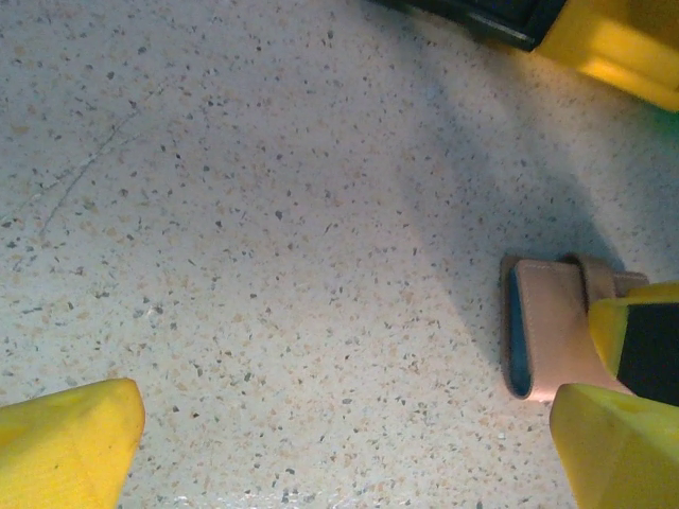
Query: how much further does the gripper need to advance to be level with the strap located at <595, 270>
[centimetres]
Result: 13.5 cm
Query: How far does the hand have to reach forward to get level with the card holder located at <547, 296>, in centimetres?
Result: 12.1 cm
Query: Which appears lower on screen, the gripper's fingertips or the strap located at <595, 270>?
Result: The gripper's fingertips
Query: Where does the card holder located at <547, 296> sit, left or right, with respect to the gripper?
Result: Right
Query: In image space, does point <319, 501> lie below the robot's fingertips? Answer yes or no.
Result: Yes
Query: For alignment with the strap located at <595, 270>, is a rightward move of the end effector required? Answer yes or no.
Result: Yes
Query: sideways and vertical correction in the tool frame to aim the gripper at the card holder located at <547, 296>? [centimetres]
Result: Right: 10.9 cm, down: 4.8 cm
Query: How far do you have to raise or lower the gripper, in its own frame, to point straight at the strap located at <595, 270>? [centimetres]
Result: Down: 4.0 cm
